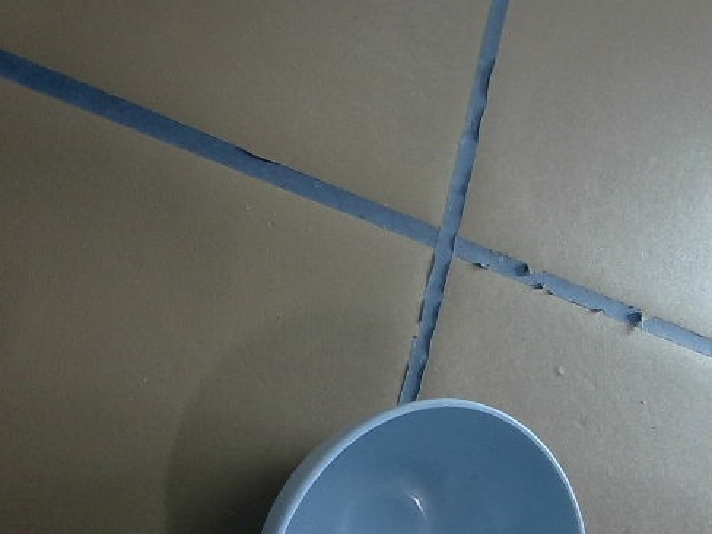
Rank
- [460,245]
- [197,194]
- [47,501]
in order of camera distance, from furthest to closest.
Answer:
[460,245], [197,194], [47,501]

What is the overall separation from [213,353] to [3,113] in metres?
0.12

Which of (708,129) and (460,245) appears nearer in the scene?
(460,245)

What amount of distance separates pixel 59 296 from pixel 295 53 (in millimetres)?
139

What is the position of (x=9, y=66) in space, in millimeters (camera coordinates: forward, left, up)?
(245, 125, 72)

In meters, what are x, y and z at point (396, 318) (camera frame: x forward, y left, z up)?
(0.300, -0.018, -0.023)

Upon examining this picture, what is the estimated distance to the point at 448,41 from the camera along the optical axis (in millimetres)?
325

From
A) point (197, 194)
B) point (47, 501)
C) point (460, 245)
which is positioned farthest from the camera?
point (460, 245)

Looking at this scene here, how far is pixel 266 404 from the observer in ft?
0.90

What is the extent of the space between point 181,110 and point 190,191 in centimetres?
3.3

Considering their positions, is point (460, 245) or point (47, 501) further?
point (460, 245)

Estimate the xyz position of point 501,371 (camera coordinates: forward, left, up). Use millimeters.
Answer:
(321, -69, -49)

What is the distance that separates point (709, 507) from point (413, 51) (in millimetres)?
290

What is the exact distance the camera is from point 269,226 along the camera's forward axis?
0.918 feet

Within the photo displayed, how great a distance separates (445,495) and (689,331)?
0.19 meters

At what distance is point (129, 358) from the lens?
0.25 metres

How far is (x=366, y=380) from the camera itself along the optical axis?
292 mm

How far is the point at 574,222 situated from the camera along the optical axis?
1.141 ft

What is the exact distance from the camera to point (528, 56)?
1.131 feet

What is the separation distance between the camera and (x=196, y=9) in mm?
275

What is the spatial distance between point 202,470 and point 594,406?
0.647ft

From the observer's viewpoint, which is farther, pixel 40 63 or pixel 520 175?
pixel 520 175

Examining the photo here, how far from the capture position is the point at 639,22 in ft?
1.25
